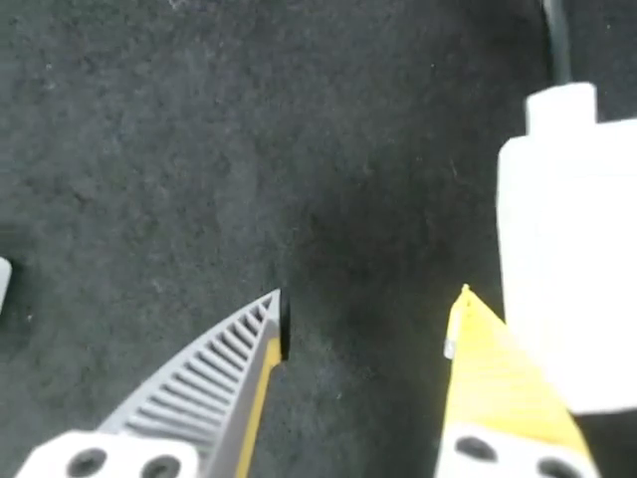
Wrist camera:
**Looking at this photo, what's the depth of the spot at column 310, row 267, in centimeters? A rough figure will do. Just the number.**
15

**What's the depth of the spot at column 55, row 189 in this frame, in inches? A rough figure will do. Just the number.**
6

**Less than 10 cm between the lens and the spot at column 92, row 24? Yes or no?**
No

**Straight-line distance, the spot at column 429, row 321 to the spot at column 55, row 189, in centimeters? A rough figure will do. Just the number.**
14

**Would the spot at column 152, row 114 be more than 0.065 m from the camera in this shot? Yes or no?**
Yes

